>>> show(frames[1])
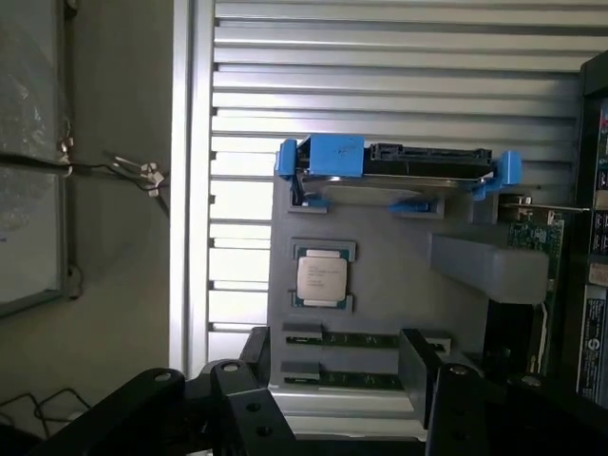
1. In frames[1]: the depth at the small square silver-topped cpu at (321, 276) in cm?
32.4 centimetres.
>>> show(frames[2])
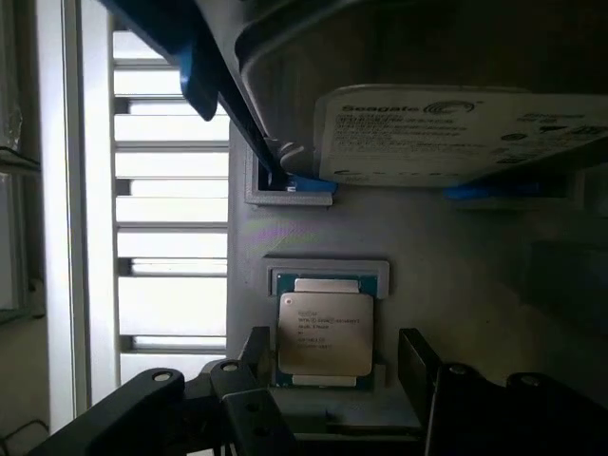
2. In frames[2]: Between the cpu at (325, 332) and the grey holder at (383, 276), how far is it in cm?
3.6 centimetres.
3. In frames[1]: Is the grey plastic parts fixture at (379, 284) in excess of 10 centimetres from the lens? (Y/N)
Y.
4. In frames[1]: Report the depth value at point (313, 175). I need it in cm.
18.7 centimetres.
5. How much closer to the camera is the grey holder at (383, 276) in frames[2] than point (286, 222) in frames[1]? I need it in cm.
16.9 centimetres.
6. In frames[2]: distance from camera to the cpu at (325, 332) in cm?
16.6 centimetres.
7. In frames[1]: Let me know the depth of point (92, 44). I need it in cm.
113.9 centimetres.
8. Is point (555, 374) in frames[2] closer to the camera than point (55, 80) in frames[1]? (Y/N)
Y.
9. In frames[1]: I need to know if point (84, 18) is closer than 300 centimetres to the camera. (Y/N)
Y.
